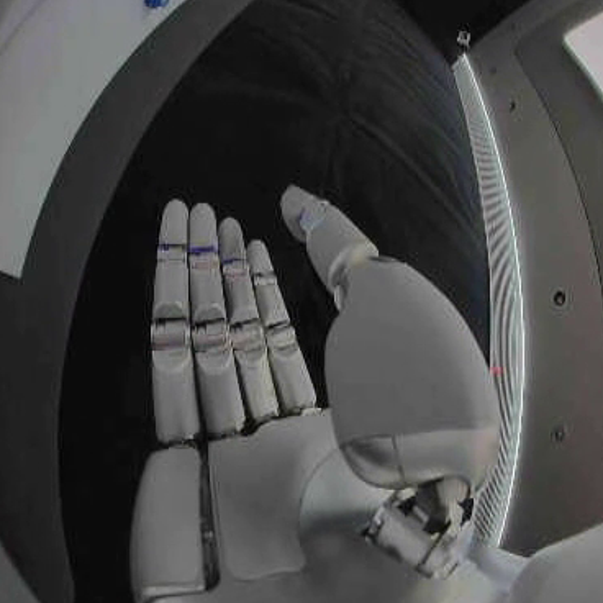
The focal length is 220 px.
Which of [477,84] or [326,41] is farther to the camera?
[477,84]

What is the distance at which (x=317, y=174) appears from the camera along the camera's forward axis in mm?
757

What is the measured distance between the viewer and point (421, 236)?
38.42 inches

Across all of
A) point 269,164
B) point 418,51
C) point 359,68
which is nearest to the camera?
point 269,164

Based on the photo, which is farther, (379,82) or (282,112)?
(379,82)

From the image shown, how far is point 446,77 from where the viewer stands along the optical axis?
1629 millimetres

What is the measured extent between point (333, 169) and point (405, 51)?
158.4cm

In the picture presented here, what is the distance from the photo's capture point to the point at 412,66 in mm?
1255

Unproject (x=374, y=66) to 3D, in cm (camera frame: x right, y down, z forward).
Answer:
(43.8, -118.2, 101.1)

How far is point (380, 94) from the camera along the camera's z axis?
991 mm

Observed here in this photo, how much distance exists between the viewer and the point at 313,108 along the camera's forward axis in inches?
30.63

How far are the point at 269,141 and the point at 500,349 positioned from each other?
170.5 cm

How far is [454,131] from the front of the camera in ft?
4.616

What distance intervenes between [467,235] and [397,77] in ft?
3.359

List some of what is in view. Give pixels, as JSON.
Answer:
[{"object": "board", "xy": [31, 90]}]

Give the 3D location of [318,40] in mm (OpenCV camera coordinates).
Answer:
(68, -1121, 843)

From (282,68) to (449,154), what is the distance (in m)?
1.325

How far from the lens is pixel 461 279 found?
1.107m
